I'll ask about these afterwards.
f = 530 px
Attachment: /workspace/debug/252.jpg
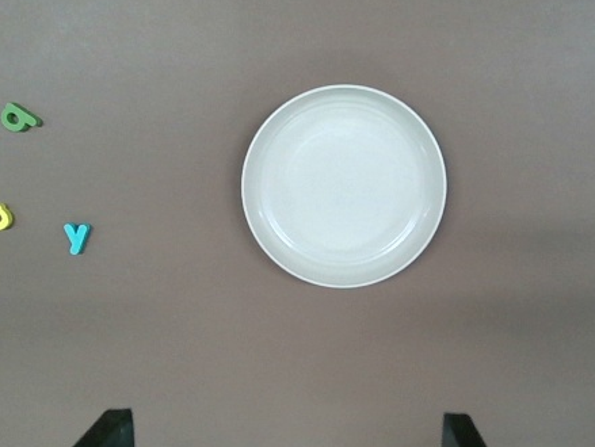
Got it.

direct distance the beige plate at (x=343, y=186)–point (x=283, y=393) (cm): 24.4
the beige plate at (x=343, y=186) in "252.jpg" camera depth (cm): 52.7
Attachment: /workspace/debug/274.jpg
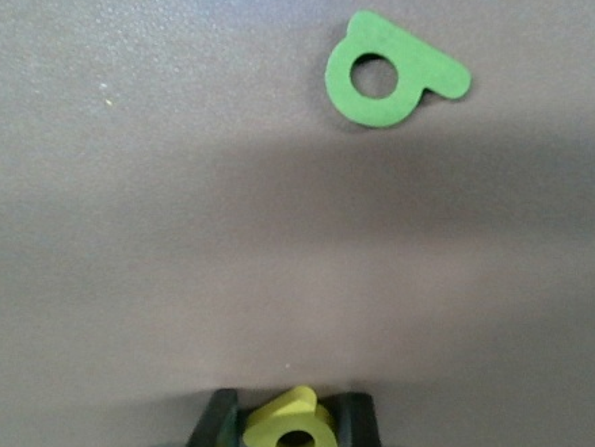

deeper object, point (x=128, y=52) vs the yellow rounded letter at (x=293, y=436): yellow rounded letter at (x=293, y=436)
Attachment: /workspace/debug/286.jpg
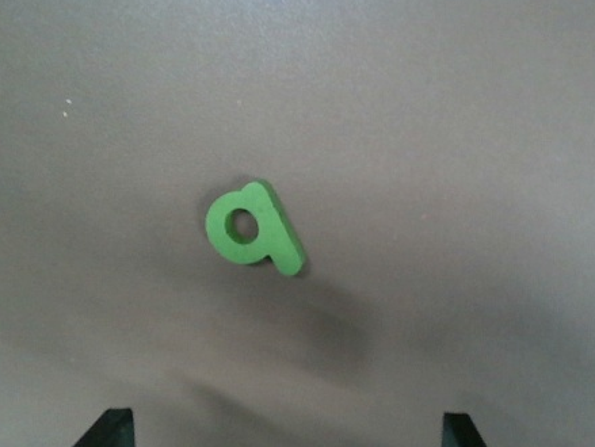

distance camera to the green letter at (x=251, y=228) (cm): 17.5
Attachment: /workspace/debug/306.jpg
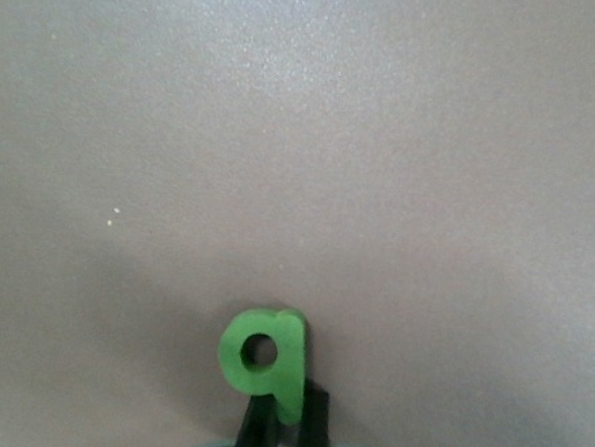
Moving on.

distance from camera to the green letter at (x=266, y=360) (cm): 15.0
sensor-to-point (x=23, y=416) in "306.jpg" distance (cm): 16.5
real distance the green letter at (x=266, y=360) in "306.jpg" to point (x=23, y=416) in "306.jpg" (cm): 8.0
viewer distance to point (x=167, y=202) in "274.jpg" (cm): 14.4
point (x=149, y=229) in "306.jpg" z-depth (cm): 15.8
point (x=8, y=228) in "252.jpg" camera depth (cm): 56.3
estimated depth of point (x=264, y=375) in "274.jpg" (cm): 15.4
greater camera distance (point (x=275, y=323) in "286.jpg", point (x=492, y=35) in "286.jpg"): point (x=275, y=323) in "286.jpg"
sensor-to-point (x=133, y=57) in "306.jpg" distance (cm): 15.5
